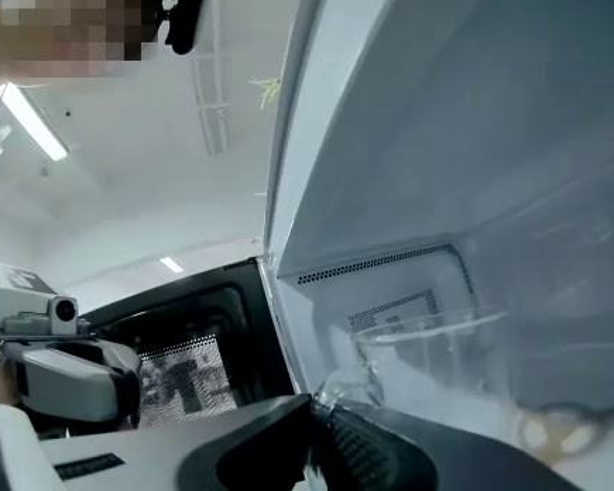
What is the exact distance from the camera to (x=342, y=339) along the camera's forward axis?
20.3 centimetres

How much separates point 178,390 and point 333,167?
254 mm

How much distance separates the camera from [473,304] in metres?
0.254

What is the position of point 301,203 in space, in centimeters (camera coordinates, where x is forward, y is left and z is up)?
(9.0, 0.2, 1.7)

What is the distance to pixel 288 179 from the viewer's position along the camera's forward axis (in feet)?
0.316

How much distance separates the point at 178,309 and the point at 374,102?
0.754ft

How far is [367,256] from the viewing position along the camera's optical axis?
0.228 meters

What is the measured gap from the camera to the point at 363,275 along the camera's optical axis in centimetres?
22.7

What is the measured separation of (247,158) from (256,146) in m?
0.212

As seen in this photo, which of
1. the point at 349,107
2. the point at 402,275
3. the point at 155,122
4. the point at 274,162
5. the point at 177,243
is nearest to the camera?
the point at 349,107

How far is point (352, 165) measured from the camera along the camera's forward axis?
76 millimetres

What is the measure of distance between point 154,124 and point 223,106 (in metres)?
0.784

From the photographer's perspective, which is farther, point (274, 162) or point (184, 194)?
point (184, 194)

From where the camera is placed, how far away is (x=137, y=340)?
184mm

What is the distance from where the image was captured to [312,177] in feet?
0.245

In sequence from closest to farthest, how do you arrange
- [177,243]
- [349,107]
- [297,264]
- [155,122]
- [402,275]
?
[349,107], [297,264], [402,275], [155,122], [177,243]

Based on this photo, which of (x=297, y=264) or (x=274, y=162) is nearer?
(x=274, y=162)

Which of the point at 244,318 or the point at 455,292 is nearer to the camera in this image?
the point at 244,318

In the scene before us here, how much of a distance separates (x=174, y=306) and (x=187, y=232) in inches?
107.84

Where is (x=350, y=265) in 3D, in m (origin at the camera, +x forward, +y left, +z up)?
(0.222, -0.046, -0.021)

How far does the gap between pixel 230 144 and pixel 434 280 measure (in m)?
3.004

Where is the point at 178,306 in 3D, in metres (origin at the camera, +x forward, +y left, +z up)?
(0.195, 0.132, -0.058)

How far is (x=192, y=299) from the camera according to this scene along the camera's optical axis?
19.7 cm
